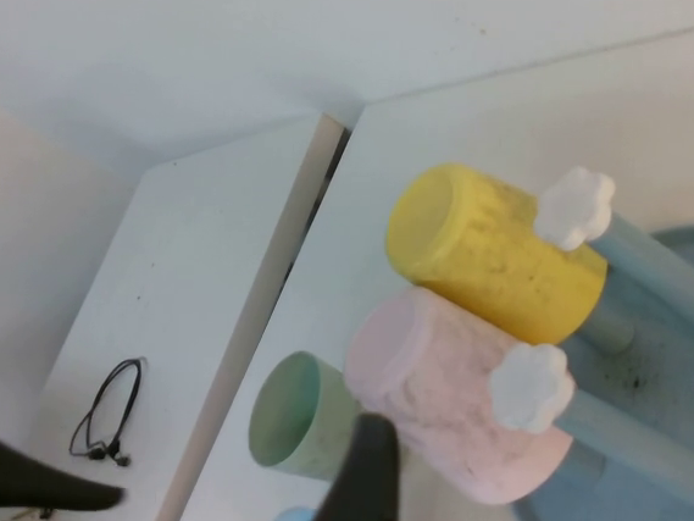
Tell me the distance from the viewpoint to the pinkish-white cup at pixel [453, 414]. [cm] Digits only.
30.2
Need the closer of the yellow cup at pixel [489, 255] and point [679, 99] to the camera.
yellow cup at pixel [489, 255]
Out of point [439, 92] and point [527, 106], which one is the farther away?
point [439, 92]
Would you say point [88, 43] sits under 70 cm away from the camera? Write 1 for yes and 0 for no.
0
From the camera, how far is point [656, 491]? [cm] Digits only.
35.2
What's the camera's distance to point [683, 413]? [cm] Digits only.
35.9
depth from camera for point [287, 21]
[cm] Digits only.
68.0
